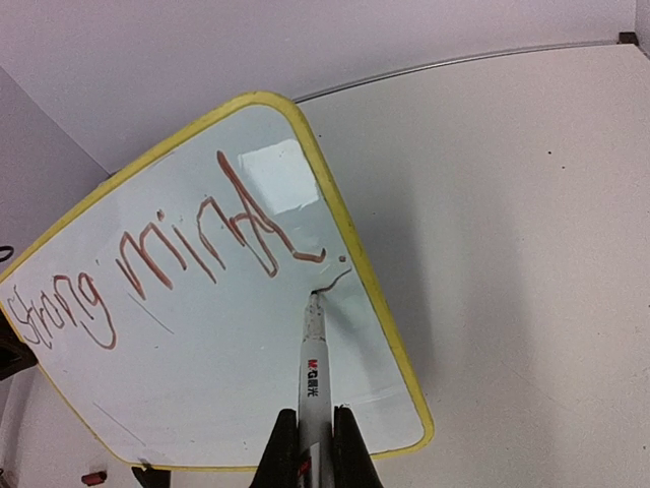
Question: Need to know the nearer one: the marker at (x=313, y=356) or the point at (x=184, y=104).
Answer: The marker at (x=313, y=356).

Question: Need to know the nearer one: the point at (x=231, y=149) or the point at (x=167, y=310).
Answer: The point at (x=231, y=149).

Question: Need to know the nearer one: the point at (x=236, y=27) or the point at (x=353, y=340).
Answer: The point at (x=353, y=340).

